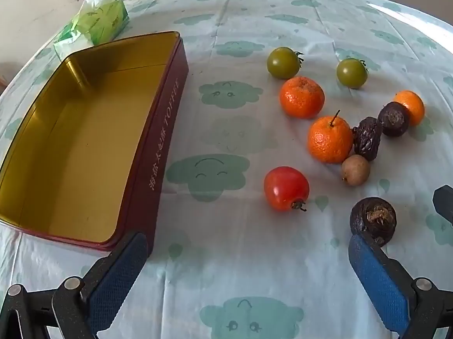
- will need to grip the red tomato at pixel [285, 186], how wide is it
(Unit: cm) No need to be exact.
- Best guess: 3 cm.
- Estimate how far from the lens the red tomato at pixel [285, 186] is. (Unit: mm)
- 159 mm, roughly.
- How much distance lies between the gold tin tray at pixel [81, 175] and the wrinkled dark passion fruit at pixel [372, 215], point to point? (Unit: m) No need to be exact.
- The distance is about 0.26 m.
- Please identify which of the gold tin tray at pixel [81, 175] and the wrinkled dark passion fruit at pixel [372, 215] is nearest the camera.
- The wrinkled dark passion fruit is nearer.
